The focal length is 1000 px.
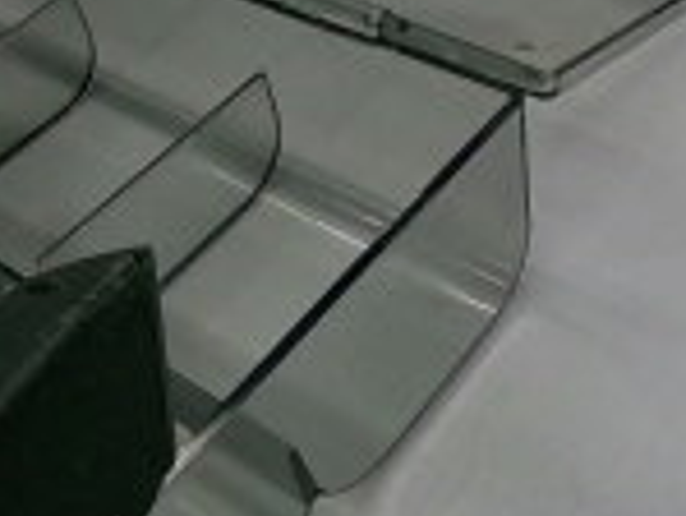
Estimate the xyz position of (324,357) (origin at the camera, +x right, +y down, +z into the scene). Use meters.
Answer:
(-0.002, 0.013, 0.138)

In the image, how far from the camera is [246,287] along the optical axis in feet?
0.644

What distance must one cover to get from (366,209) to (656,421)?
73mm

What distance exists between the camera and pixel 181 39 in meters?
0.212

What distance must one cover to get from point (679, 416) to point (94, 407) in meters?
0.108

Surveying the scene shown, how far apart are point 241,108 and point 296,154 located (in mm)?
18

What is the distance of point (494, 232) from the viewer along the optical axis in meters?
0.164

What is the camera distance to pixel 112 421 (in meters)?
0.083

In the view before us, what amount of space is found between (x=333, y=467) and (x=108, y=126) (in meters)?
0.112

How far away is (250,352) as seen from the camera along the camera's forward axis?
0.186m

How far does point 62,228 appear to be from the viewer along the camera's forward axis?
0.713ft

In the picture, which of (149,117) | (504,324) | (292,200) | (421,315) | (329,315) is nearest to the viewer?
(329,315)

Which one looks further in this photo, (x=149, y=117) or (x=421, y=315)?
(x=149, y=117)

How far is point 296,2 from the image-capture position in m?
0.178

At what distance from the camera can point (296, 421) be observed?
140 mm

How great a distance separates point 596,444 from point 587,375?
0.044 ft

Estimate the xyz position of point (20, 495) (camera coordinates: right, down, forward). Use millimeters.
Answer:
(-21, 16, 72)

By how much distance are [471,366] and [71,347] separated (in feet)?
0.347

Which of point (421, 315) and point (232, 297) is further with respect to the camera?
point (232, 297)

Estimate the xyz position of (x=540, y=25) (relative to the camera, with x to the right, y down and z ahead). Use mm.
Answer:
(47, -55, 231)

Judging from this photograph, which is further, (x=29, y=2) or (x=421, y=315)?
(x=29, y=2)

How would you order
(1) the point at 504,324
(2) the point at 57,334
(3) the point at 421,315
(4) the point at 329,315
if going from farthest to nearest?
(1) the point at 504,324 > (3) the point at 421,315 > (4) the point at 329,315 > (2) the point at 57,334

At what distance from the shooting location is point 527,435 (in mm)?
164
